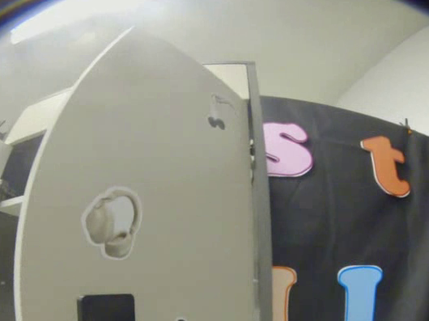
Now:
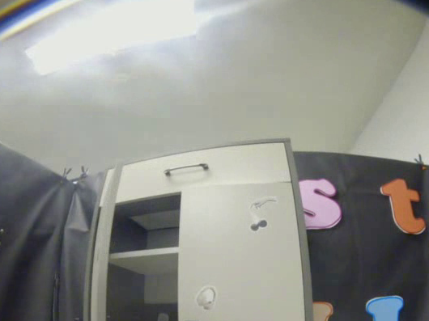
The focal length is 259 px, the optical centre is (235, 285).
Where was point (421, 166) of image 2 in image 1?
[407, 129]
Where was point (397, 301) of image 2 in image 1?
[374, 272]
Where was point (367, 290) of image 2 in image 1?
[339, 256]
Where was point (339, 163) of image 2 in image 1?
[314, 112]
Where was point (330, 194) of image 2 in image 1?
[300, 140]
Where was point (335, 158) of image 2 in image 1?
[310, 106]
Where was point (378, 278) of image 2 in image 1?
[353, 242]
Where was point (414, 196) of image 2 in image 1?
[399, 156]
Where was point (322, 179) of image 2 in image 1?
[291, 124]
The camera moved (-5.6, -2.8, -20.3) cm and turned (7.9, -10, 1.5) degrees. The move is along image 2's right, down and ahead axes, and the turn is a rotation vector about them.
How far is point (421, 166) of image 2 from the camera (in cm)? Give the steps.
In image 1: (407, 129)
Lens distortion: too large to triangulate
Estimated depth ≈ 92.8 cm
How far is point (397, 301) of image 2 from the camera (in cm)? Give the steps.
In image 1: (374, 272)
Lens distortion: too large to triangulate
Estimated depth ≈ 85.2 cm
